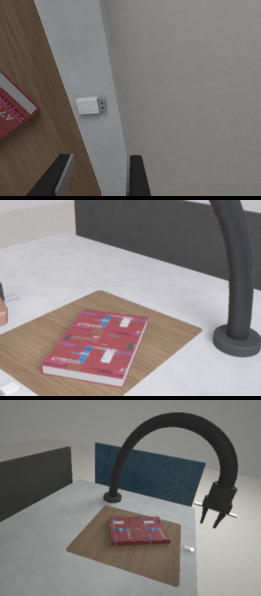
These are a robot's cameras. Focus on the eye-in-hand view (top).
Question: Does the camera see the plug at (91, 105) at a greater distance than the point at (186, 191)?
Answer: no

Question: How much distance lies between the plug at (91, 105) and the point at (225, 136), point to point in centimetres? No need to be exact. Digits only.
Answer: 123

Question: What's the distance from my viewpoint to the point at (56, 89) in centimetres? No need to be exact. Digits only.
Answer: 20

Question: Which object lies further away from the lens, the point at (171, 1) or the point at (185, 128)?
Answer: point at (185, 128)

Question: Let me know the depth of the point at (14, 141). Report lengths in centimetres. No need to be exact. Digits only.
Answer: 24

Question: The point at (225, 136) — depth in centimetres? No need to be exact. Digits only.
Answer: 121

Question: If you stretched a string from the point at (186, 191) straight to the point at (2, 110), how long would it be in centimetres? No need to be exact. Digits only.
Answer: 154

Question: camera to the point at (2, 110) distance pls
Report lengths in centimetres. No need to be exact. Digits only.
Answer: 20

